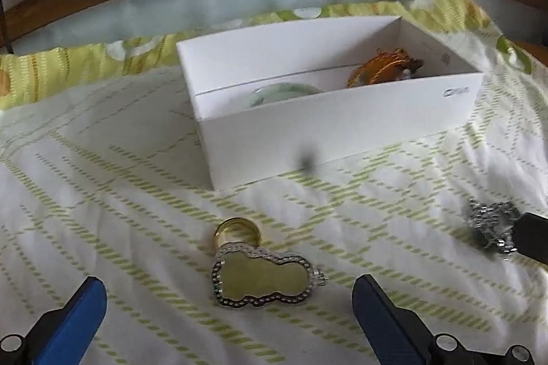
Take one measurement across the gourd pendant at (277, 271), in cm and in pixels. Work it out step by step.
True size ≈ 4.5 cm
Endpoints: (211, 276), (318, 269)
Size in the image = √((318 − 211)² + (276 − 269)²) = 107 px
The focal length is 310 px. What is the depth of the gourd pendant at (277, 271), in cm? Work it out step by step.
Distance = focal length × true size ÷ size in the image = 310 × 4.5 ÷ 107 = 13.0 cm
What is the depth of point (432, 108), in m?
0.15
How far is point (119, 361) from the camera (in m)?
0.11
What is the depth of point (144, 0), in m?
0.28
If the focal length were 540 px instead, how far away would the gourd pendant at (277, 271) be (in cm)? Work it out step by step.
Distance = focal length × true size ÷ size in the image = 540 × 4.5 ÷ 107 = 22.7 cm
